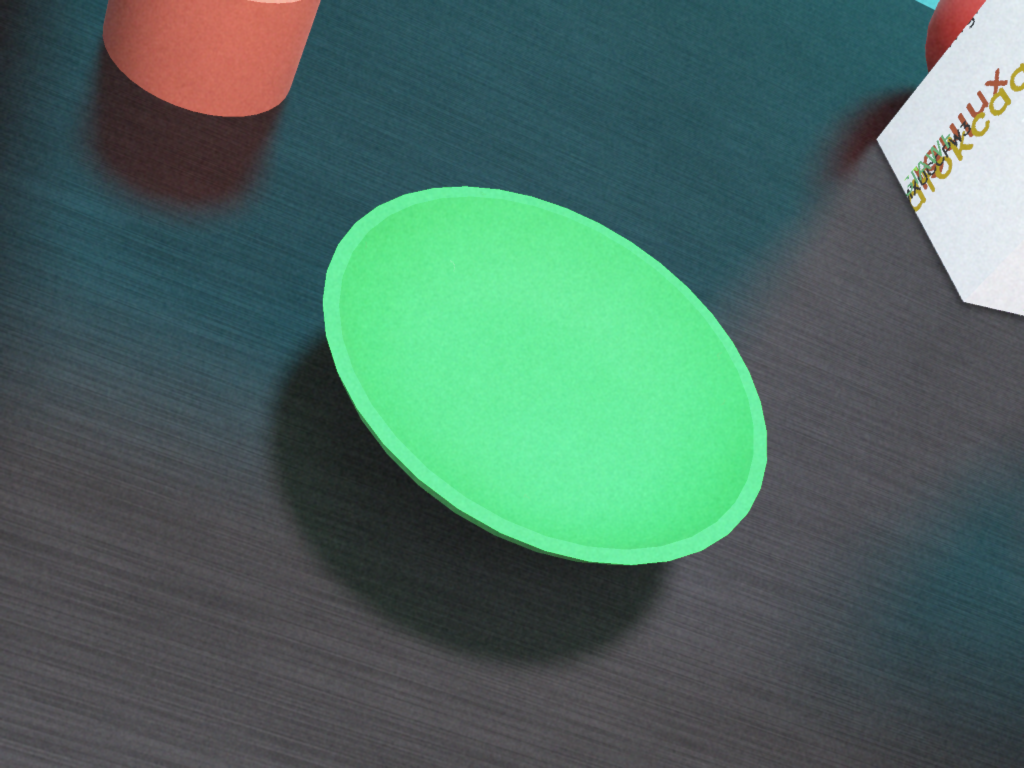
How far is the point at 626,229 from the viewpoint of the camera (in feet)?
0.987

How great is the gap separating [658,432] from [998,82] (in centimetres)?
17.6

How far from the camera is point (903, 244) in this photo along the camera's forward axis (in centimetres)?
35.5

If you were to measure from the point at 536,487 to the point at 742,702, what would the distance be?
54 millimetres

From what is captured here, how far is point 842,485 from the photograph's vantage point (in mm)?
271

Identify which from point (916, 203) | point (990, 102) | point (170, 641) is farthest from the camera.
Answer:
point (916, 203)

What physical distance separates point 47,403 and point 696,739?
0.125m

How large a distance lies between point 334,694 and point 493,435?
0.063 meters

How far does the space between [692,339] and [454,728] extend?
0.105m

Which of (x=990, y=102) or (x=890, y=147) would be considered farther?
(x=890, y=147)

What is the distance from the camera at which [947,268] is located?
0.354m

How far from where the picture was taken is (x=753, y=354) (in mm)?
289

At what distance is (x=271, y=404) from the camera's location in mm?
218

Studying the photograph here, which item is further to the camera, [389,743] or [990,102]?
[990,102]

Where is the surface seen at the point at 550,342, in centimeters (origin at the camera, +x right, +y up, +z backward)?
(0.8, 0.9, -25.5)

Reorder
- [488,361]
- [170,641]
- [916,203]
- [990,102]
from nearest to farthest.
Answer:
[170,641] < [488,361] < [990,102] < [916,203]

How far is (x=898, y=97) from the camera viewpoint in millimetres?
423

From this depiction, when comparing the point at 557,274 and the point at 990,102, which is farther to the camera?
the point at 990,102

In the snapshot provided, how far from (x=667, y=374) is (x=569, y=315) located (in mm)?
25

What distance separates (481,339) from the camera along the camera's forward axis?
0.809ft

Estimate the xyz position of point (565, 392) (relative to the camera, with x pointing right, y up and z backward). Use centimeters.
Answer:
(1.1, -0.2, -24.7)

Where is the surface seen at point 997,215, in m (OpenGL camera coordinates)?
(0.138, 0.048, -0.339)

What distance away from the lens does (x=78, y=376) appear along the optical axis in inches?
8.07
